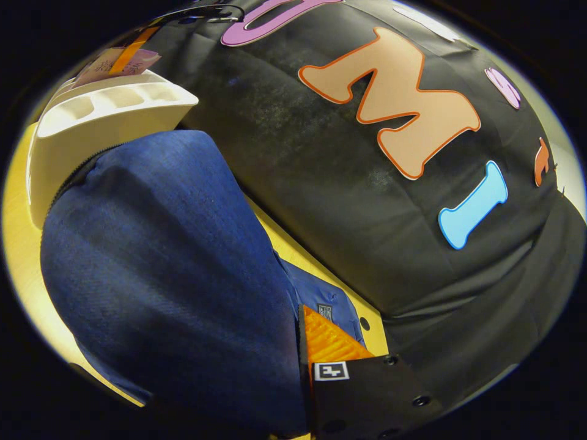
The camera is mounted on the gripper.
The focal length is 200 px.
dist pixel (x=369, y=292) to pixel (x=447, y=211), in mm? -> 343 millimeters
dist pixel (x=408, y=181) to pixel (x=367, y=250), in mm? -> 211 millimeters
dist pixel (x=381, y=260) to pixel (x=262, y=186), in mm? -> 359 millimeters
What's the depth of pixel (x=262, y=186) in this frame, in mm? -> 425 millimeters
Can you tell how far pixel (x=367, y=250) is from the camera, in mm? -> 451 millimeters
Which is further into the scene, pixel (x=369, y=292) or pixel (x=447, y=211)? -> pixel (x=369, y=292)
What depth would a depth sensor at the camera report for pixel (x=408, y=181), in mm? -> 363 millimeters
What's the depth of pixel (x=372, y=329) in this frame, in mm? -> 462 millimeters
